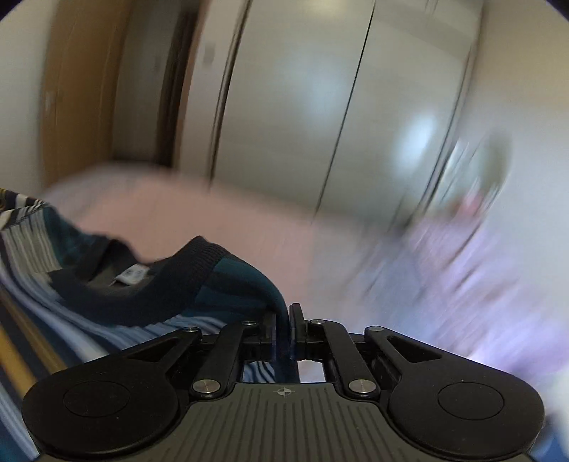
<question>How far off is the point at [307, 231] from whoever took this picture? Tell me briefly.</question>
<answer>Roughly 101.9 centimetres from the viewpoint.</answer>
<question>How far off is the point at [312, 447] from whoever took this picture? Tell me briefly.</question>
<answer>Roughly 3.9 centimetres from the viewpoint.</answer>
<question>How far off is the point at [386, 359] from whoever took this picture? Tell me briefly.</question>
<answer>Roughly 6.8 centimetres from the viewpoint.</answer>
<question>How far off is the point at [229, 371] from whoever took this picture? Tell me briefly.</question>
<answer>Roughly 6.4 centimetres from the viewpoint.</answer>
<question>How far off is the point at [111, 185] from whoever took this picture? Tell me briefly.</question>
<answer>Roughly 95.0 centimetres from the viewpoint.</answer>
